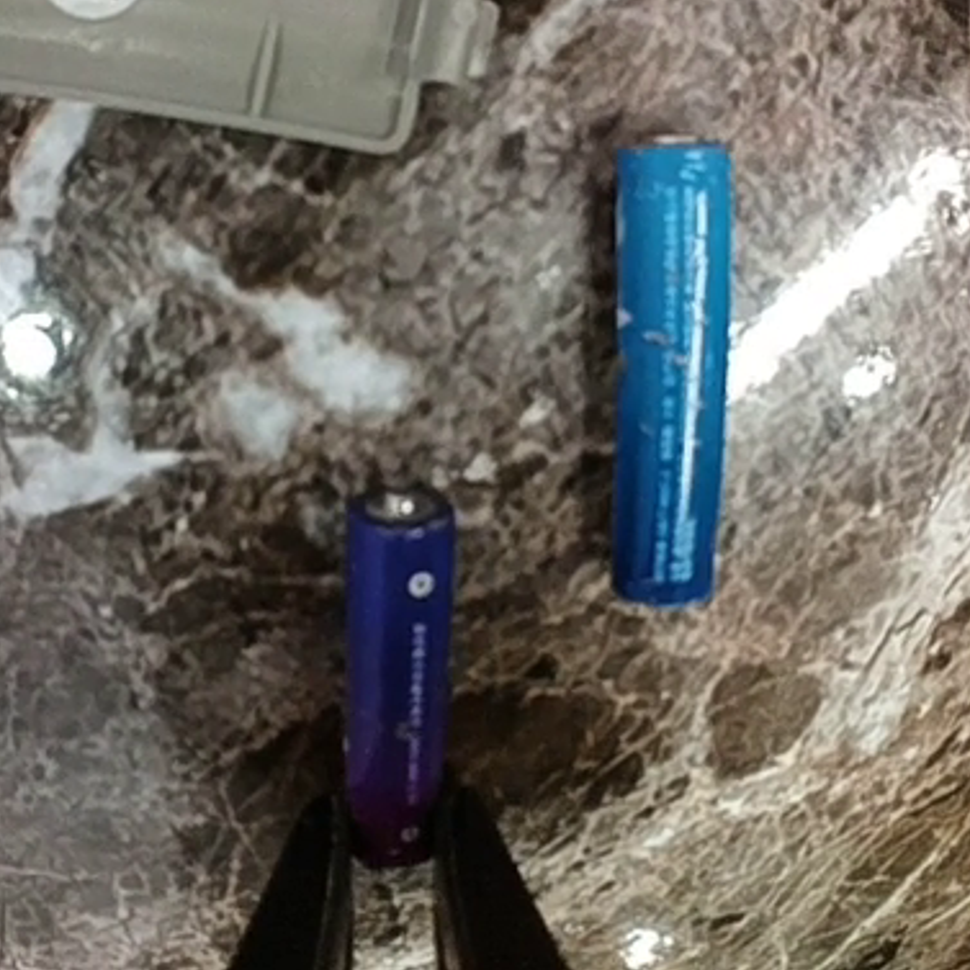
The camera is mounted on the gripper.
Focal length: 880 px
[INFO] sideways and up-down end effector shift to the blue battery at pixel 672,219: Right: 2 centimetres and up: 7 centimetres.
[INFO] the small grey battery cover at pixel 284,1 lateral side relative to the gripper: Left.
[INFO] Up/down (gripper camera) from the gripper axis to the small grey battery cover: Up.
